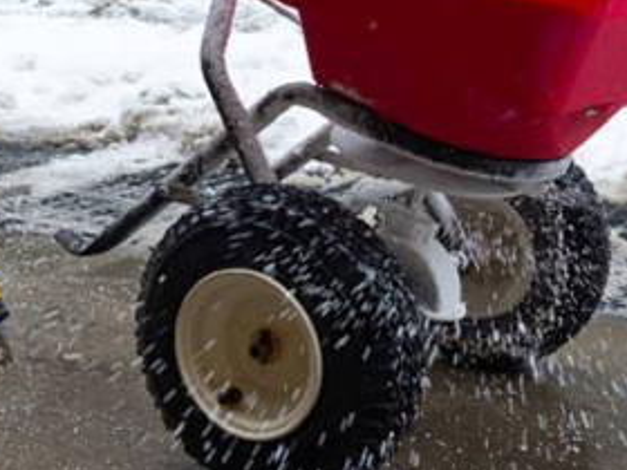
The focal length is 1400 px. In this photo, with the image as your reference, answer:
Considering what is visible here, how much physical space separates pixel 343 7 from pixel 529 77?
0.88 feet

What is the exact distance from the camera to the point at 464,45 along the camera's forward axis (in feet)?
5.75

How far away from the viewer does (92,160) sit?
407cm

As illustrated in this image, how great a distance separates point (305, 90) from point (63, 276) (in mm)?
1137

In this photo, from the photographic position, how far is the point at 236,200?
1.91 meters

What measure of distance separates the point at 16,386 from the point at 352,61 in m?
0.89

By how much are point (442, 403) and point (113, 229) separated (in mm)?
628

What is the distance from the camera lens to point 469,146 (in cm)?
190

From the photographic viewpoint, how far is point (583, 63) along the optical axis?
1.72 meters

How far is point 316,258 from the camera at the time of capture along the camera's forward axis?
183 cm

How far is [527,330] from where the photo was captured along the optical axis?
7.98 ft

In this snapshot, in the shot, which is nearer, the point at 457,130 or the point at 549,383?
the point at 457,130

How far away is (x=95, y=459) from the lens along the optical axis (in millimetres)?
2092

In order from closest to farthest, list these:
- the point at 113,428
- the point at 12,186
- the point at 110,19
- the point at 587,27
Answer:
the point at 587,27 < the point at 113,428 < the point at 12,186 < the point at 110,19

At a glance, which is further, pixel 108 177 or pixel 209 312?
pixel 108 177

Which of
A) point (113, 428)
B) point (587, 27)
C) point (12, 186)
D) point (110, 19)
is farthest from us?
point (110, 19)

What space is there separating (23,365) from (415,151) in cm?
92

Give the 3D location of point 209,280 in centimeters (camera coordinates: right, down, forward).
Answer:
(-14, 6, 192)

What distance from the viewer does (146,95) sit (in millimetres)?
4669

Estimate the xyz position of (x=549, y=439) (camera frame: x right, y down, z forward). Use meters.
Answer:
(0.37, 0.32, 2.23)

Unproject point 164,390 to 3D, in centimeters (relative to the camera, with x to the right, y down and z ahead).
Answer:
(-21, 22, 198)

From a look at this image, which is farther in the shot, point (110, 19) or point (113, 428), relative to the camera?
point (110, 19)

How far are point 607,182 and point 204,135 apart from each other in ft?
4.01
